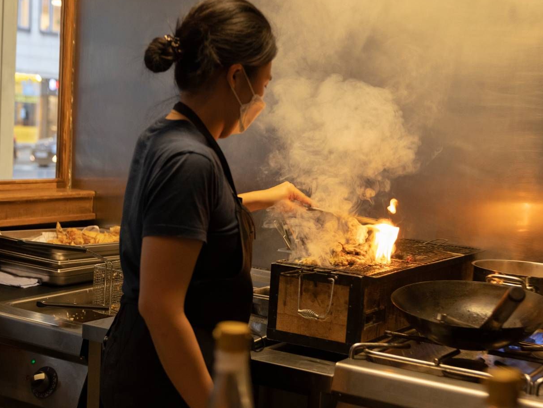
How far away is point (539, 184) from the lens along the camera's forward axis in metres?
2.28

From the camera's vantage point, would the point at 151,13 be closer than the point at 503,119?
No

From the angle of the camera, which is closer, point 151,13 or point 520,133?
point 520,133

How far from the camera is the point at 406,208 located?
98.8 inches

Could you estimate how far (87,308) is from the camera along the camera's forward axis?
8.00 ft

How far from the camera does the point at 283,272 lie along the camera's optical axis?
183cm

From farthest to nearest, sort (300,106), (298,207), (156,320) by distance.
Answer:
(300,106)
(298,207)
(156,320)

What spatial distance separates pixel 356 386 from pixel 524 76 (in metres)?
1.25

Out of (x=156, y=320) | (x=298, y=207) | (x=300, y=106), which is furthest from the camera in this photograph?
(x=300, y=106)

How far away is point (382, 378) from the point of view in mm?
1638

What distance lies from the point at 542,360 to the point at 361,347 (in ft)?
1.50

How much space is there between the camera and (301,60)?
2.70 m

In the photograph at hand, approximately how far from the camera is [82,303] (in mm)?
2566

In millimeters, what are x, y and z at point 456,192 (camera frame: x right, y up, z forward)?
(659, 41, 2421)

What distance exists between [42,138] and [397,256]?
2.03 meters

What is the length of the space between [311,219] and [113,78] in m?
1.46

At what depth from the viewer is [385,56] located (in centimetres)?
253

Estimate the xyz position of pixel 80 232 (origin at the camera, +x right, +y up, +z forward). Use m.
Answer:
(-0.83, -0.12, 2.93)

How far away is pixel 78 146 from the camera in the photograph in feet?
11.0

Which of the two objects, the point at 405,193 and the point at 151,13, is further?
the point at 151,13

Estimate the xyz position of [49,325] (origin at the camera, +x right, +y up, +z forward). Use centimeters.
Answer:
(-71, -39, 216)

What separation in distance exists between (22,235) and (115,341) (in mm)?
1467

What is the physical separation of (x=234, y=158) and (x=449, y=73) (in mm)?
963
